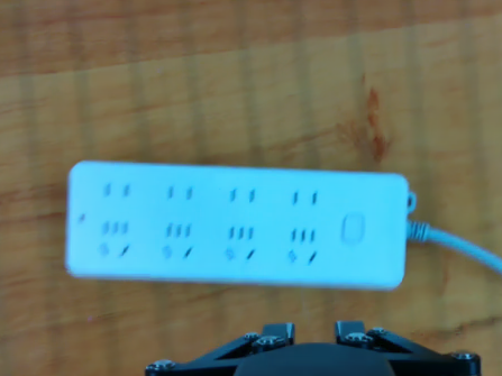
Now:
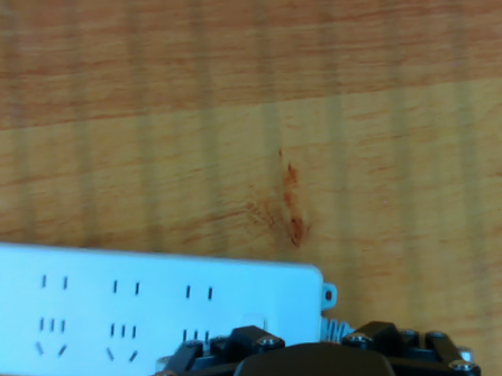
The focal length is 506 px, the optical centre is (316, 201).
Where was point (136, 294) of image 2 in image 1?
[250, 201]
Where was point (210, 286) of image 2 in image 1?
[314, 192]
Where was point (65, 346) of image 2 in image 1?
[191, 248]
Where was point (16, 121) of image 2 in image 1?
[130, 57]
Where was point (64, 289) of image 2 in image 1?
[187, 199]
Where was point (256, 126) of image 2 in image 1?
[342, 56]
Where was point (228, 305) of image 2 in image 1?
[329, 208]
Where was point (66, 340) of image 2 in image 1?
[192, 243]
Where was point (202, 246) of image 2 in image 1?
[298, 162]
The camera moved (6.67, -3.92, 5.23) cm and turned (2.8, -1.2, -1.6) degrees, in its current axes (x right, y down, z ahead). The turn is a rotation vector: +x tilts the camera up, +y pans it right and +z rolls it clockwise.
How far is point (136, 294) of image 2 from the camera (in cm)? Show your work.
Same point in image 1: (250, 201)
Lens distortion: small
Corrected for the turn = (250, 201) rotated by (-2.8, 1.2, 1.6) degrees = (260, 224)
Parallax in x = 260 − 136 = 124 px
Pixels from centre = 260 − 316 = -56 px
Depth = (focal length × move right − pixels from centre × move ahead) / parallax = (506 × 6.67 − (-56) × 5.23) / 124 = (3375.02 − (-292.88)) / 124 = 3667.9 / 124 = 29.6 cm
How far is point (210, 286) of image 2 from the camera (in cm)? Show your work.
Same point in image 1: (314, 192)
Lens distortion: small
Corrected for the turn = (314, 192) rotated by (-2.8, 1.2, 1.6) degrees = (325, 217)
Parallax in x = 325 − 210 = 115 px
Pixels from centre = 325 − 316 = 9 px
Depth = (focal length × move right − pixels from centre × move ahead) / parallax = (506 × 6.67 − 9 × 5.23) / 115 = (3375.02 − 47.07) / 115 = 3327.95 / 115 = 28.9 cm
